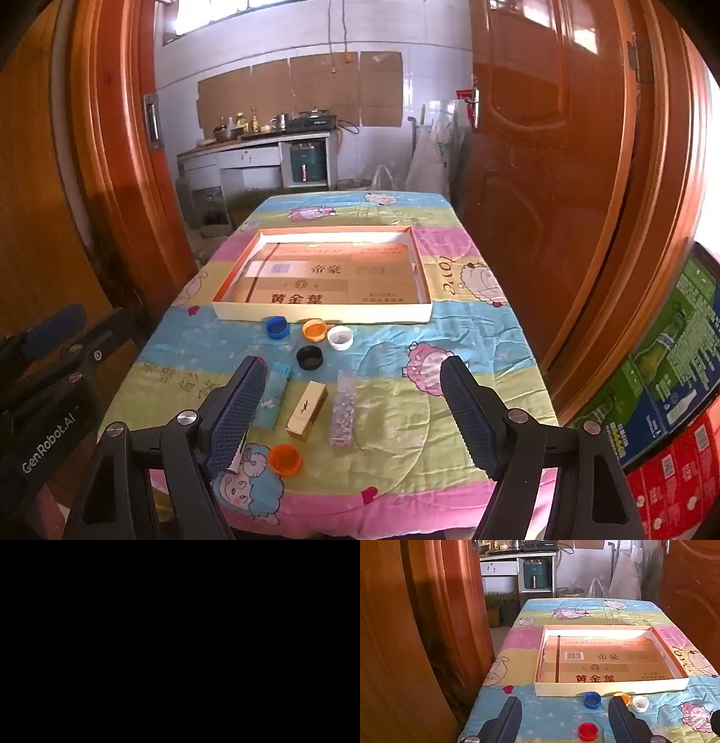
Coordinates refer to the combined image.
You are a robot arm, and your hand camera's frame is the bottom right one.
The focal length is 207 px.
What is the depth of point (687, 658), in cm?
46.8
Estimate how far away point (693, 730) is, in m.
0.284
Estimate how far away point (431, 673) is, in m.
0.244
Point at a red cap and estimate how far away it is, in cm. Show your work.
Location: (588, 731)
Edge pixels: (577, 731), (598, 731)
Apparent size = 598 - 577 = 21 px
Physical size: about 3.1 cm
Distance from the camera = focal length * physical size / apparent size = 207 * 3.1 / 21 = 30.6 cm
